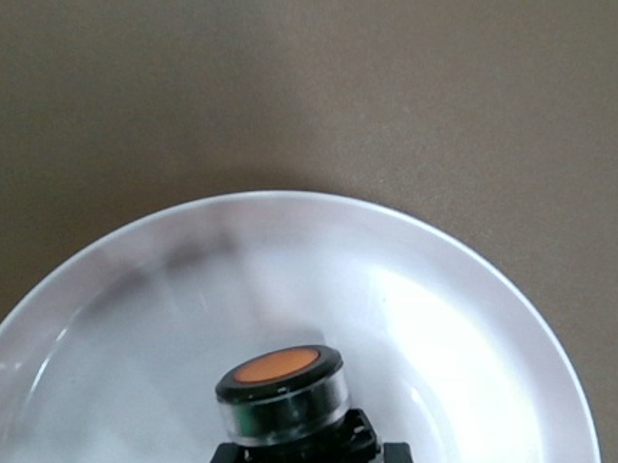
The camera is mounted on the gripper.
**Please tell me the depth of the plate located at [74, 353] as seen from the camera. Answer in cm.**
15.8

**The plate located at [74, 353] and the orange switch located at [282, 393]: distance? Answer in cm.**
6.3

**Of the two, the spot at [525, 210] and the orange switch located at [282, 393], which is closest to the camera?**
orange switch located at [282, 393]

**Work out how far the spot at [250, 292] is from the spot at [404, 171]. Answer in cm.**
5.8

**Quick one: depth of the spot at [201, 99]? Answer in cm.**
16.5

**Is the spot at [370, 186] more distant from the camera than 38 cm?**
No.

